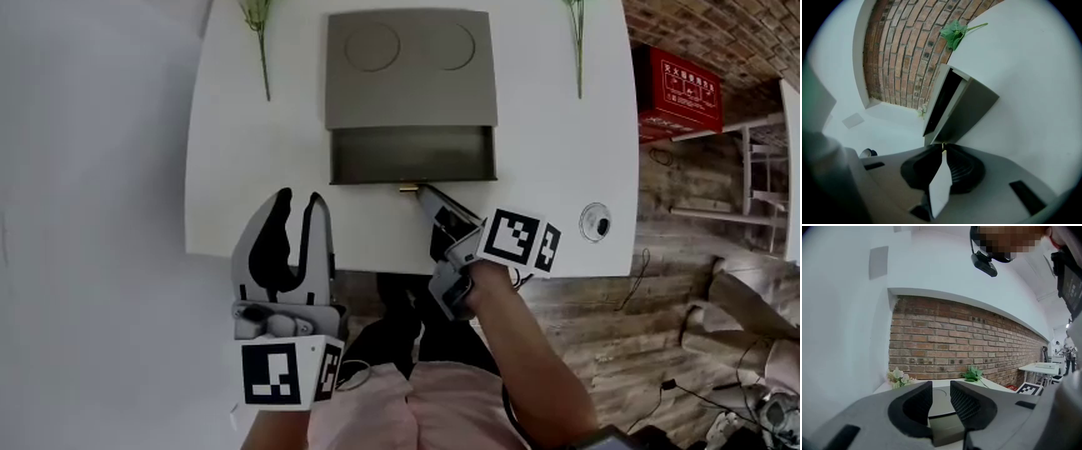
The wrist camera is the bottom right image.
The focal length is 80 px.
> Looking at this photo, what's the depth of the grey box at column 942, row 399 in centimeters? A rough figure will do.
about 25 centimeters
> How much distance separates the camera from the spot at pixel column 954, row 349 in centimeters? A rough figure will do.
about 63 centimeters
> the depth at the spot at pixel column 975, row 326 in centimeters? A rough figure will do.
about 71 centimeters
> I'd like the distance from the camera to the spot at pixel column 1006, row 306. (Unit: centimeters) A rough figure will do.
about 69 centimeters
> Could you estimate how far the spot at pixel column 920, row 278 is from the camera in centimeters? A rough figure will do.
about 48 centimeters
